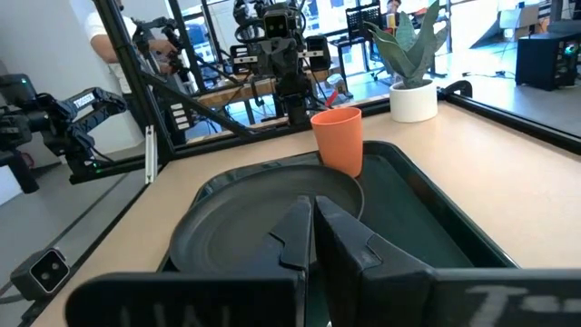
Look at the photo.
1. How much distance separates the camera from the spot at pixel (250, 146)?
about 85.8 centimetres
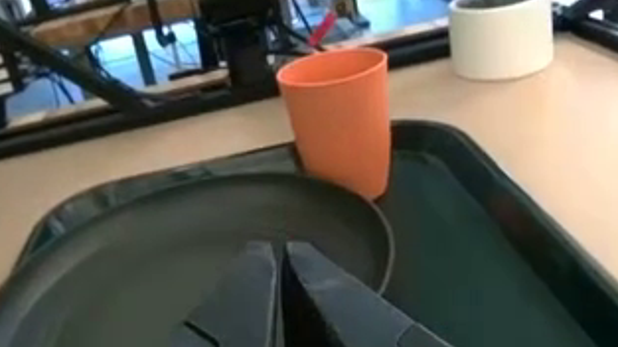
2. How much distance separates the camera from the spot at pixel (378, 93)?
about 50.4 centimetres
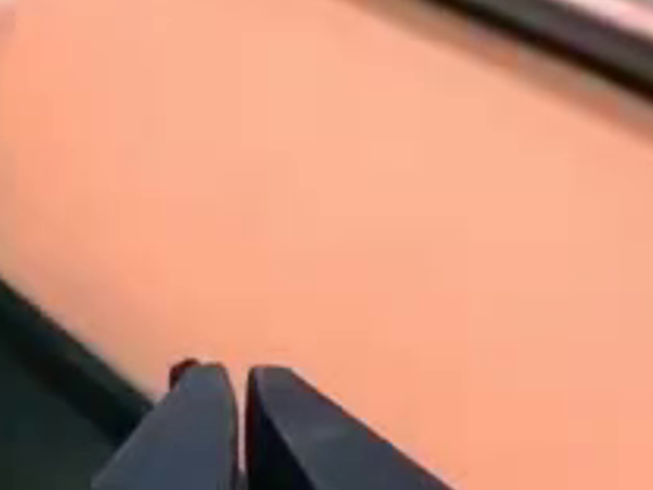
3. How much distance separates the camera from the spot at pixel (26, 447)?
about 41.6 centimetres
